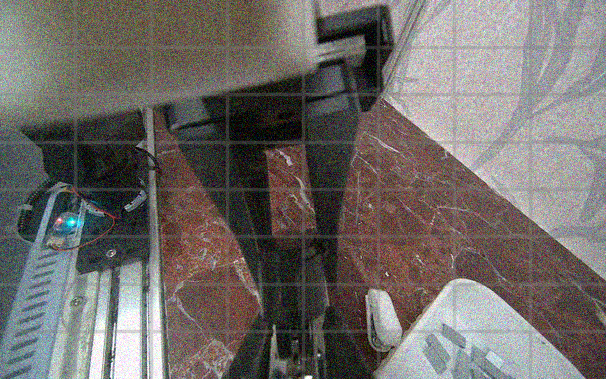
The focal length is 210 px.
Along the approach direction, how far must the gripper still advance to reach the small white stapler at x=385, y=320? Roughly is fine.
0.09 meters ahead.
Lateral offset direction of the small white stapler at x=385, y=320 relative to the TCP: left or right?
Right!
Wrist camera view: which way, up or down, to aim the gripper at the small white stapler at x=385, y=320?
Needs to go down.
